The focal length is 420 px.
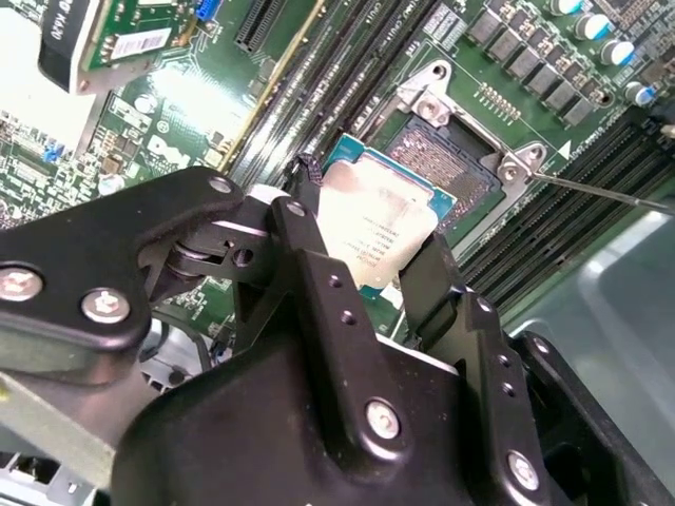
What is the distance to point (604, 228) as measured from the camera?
19.6 centimetres

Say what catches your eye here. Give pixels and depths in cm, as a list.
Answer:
- cpu (374,217): 14.2 cm
- socket (459,158): 18.3 cm

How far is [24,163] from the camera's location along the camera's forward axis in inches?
7.80

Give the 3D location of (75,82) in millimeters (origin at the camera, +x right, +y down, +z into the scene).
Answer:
(-70, -45, 112)

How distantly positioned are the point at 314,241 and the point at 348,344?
0.035 metres

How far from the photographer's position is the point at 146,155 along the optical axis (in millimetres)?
193

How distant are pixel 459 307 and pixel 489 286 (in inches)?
4.22

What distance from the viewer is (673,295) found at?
0.546 feet

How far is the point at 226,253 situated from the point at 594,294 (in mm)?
179

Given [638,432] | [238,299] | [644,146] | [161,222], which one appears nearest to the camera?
[161,222]

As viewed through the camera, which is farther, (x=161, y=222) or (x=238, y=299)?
(x=238, y=299)

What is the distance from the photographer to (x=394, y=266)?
154mm

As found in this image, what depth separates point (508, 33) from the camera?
153mm

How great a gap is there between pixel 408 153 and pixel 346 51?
49mm

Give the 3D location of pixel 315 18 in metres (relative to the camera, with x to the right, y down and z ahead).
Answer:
(-0.008, -0.088, 0.158)

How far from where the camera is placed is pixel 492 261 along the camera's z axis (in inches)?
8.26

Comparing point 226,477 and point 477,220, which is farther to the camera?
point 477,220

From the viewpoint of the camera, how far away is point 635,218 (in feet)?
0.642
